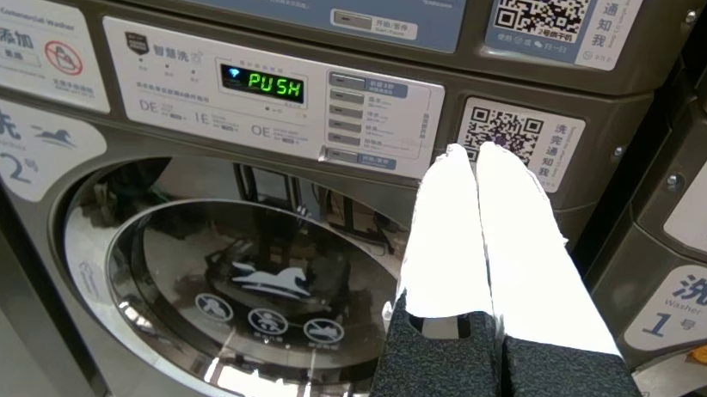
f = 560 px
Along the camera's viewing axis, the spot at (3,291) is 92.6 centimeters out.
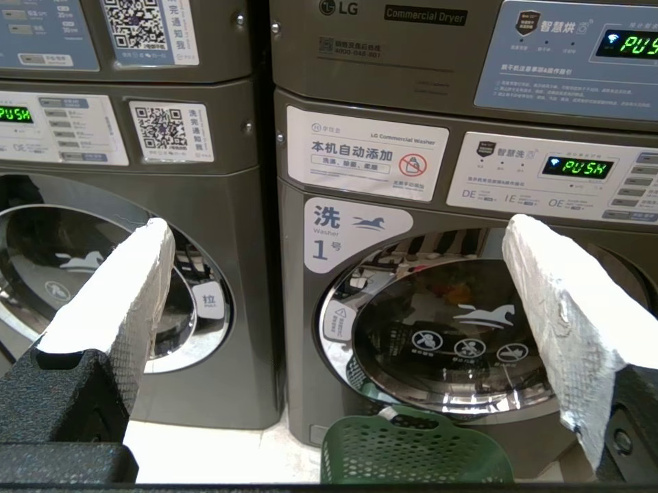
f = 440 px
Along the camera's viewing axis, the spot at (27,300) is 87.9 centimeters out.
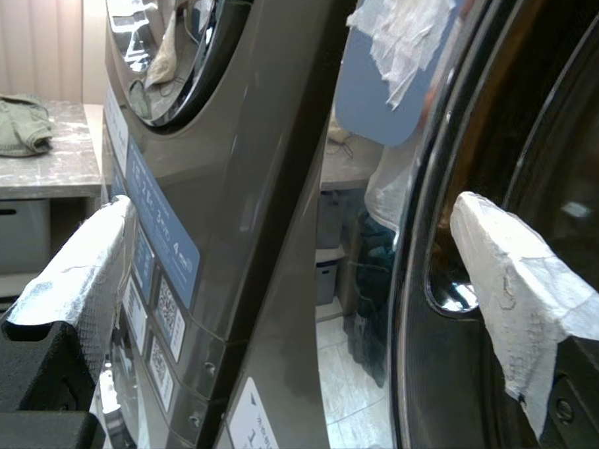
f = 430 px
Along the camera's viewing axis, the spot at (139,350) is 73.8 centimeters out.
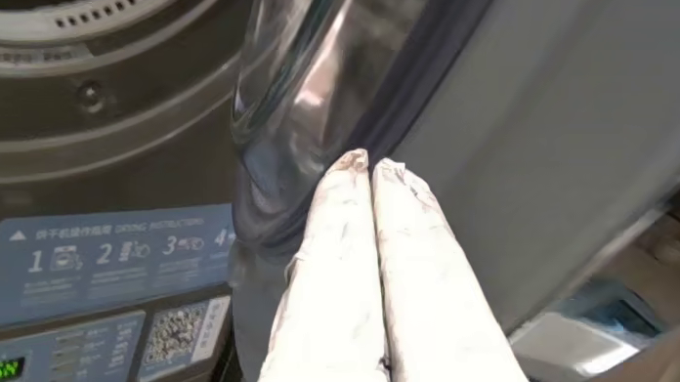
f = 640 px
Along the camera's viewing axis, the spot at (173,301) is 62.4 centimeters out.
